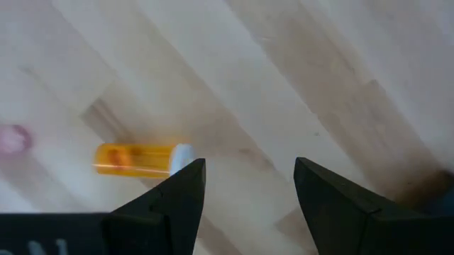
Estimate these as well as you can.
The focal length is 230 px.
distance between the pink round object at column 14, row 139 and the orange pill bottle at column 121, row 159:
4 inches
